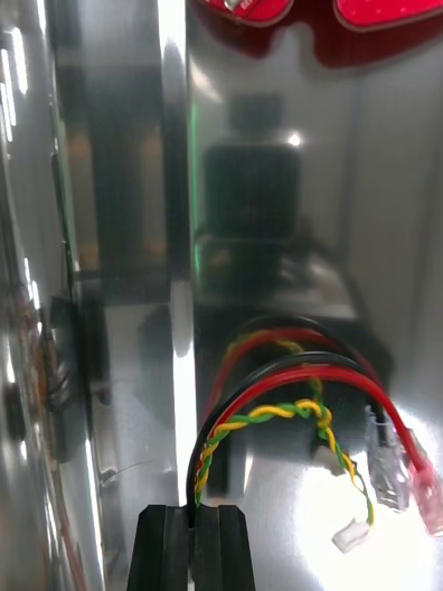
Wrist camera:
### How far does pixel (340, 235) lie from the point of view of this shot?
Maybe 94 mm.

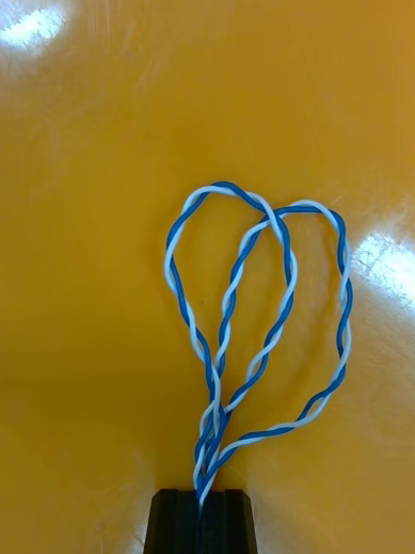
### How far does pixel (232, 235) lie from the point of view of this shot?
Maybe 88 mm.

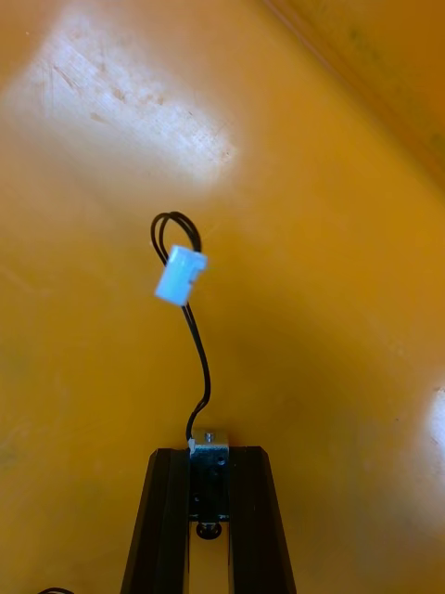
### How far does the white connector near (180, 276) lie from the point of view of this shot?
Maybe 99 mm.

